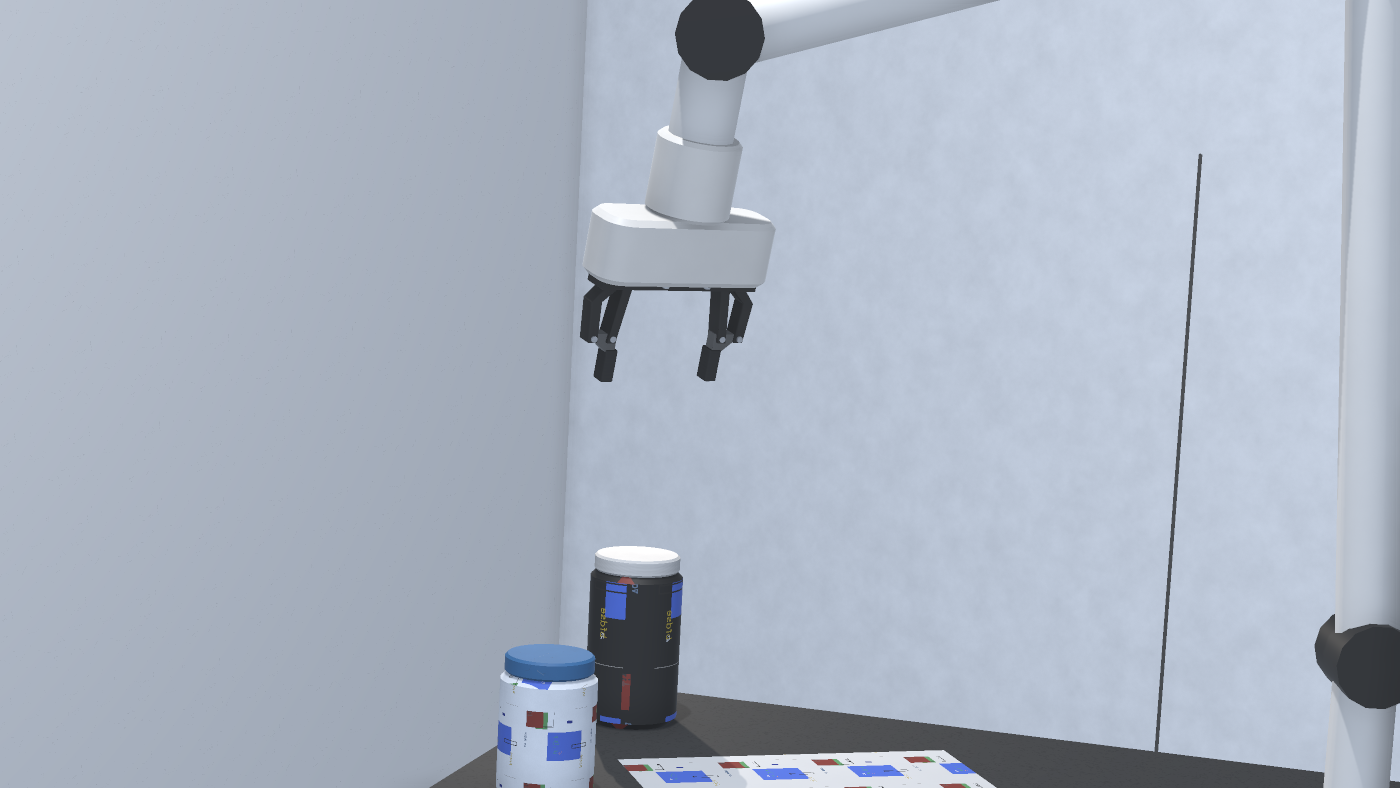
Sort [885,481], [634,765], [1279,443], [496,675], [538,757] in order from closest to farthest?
1. [538,757]
2. [634,765]
3. [1279,443]
4. [885,481]
5. [496,675]

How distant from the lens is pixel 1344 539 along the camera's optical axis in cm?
176.4

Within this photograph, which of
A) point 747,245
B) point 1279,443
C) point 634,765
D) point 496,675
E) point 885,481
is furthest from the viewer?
point 496,675

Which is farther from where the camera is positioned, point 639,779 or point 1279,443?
point 1279,443

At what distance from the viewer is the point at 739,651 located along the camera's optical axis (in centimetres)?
515.2

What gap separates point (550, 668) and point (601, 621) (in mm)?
258

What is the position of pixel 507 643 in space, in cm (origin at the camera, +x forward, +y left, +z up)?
(535.7, 41.9, -54.3)

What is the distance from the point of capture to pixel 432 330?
199.79 inches

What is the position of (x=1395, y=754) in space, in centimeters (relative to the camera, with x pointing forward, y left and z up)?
(422.6, -119.4, -61.9)

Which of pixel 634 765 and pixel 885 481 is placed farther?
pixel 885 481

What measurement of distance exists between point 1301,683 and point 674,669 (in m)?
2.40

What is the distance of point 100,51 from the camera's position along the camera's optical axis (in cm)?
436.9

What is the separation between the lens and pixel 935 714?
15.879ft

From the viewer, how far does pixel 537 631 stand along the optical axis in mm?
5427

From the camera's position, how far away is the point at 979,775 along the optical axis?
2094mm

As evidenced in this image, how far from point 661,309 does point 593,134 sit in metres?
0.42

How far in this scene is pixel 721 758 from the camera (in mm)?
2106

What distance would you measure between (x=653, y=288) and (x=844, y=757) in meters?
0.58

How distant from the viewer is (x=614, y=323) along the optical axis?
171.9 centimetres

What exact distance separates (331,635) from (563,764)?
3093 millimetres

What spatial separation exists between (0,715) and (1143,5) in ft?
7.90

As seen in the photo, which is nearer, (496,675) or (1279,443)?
(1279,443)

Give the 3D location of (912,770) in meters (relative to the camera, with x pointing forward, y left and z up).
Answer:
(2.098, -0.181, -0.321)
